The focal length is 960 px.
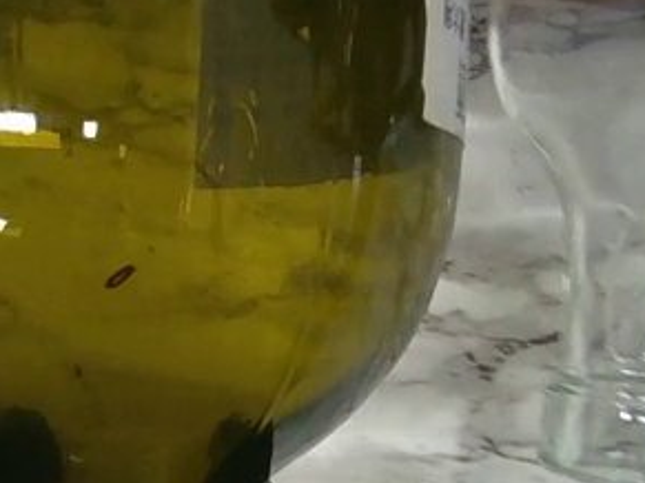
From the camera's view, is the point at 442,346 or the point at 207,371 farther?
the point at 442,346

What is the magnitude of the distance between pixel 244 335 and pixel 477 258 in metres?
0.16

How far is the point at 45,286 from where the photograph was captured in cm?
9.2

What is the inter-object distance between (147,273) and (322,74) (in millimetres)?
25

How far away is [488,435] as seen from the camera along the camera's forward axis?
25.0cm

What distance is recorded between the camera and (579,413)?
0.808 ft

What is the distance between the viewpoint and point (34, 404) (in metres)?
0.10

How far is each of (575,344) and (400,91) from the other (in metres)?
0.16

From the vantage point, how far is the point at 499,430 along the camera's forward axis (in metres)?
0.25

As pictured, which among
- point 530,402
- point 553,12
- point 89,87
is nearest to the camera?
point 89,87

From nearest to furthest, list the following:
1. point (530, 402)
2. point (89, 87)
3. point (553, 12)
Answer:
point (89, 87) < point (553, 12) < point (530, 402)

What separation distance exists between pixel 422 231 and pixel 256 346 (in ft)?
0.07

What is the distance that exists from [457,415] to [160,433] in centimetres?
16.4

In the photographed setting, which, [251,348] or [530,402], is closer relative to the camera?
[251,348]

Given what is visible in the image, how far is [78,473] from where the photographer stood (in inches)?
3.87

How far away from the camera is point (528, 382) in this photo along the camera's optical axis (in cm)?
25.0

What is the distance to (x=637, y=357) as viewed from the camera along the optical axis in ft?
0.80

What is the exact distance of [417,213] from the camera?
0.10 m

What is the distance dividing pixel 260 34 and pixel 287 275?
23mm

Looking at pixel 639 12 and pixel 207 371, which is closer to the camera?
pixel 207 371

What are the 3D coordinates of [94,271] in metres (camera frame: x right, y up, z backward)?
(-0.022, -0.003, -0.092)

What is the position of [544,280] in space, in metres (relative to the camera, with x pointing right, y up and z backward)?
(0.054, -0.010, -0.250)

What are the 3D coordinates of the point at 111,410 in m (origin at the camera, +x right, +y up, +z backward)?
(-0.022, -0.017, -0.096)
